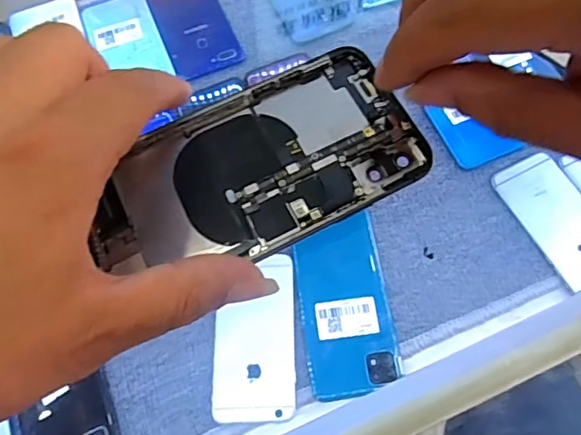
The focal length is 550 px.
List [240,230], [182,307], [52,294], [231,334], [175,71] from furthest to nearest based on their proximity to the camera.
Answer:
[175,71], [231,334], [240,230], [182,307], [52,294]

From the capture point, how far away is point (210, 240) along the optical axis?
0.702 ft

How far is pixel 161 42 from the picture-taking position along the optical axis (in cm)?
57.8

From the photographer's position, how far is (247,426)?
444 mm

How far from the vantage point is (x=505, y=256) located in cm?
48.8

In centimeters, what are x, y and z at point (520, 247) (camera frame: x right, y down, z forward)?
(20.6, 2.7, 49.0)

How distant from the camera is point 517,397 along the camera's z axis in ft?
1.851

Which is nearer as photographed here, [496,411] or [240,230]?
[240,230]

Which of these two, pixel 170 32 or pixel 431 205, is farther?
pixel 170 32

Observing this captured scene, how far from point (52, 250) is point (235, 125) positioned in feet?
0.338

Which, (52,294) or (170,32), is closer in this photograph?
(52,294)

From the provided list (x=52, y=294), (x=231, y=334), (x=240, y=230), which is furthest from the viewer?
(x=231, y=334)

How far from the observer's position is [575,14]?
0.133 metres

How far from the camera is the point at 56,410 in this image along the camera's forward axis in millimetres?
450

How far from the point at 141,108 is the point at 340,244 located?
13.18 inches

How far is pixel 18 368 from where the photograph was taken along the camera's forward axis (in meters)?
0.149

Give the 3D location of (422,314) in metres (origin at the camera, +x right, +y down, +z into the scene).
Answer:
(0.112, 0.082, 0.472)

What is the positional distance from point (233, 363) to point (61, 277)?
1.056 ft

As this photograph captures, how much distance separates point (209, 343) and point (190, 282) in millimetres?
305

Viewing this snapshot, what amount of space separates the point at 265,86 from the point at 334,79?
3.1cm

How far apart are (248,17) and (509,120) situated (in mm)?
479

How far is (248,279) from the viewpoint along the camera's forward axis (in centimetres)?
19.4

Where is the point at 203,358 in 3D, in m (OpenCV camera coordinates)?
(-0.072, 0.116, 0.468)
